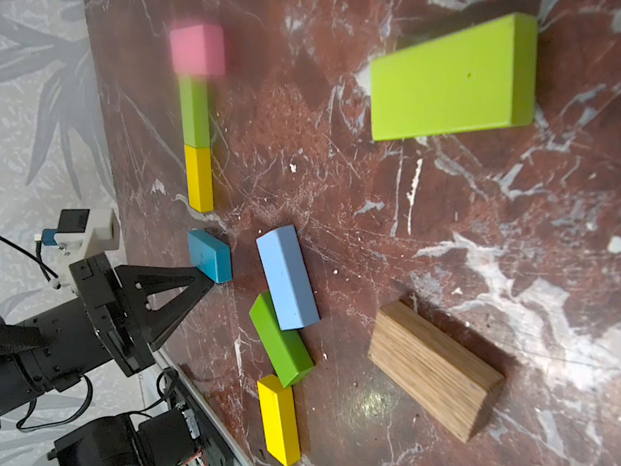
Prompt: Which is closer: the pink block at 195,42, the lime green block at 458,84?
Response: lime green block

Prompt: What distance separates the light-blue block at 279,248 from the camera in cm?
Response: 25.2

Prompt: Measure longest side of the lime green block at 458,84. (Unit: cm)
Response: 6.1

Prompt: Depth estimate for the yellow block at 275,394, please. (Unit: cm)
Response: 30.3

